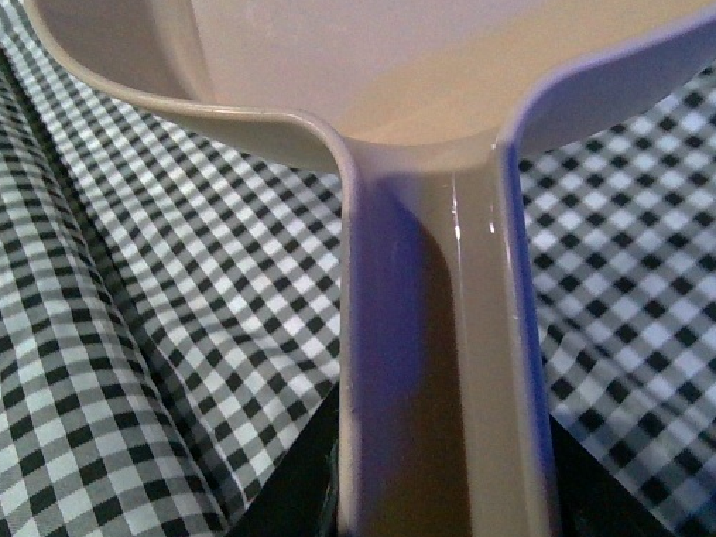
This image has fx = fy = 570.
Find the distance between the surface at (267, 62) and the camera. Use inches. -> Approximately 7.5in
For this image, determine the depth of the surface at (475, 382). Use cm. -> Approximately 8.8cm
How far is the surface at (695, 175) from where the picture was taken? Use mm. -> Approximately 336mm
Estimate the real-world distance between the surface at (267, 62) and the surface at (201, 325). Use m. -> Approximately 0.218m
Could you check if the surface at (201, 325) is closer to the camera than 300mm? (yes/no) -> No
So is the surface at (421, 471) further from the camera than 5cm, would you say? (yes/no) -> Yes
